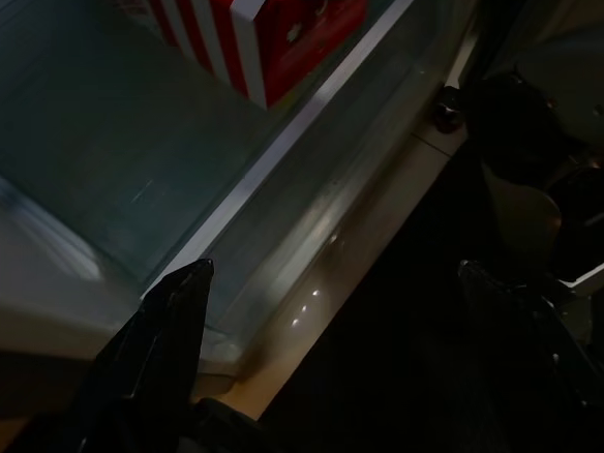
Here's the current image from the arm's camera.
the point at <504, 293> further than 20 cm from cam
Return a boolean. False
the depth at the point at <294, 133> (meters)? 0.337 m
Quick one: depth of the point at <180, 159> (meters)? 0.386 m
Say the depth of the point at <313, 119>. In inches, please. 13.5 in
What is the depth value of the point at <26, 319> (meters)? 0.142 m
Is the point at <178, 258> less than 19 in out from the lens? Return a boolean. True
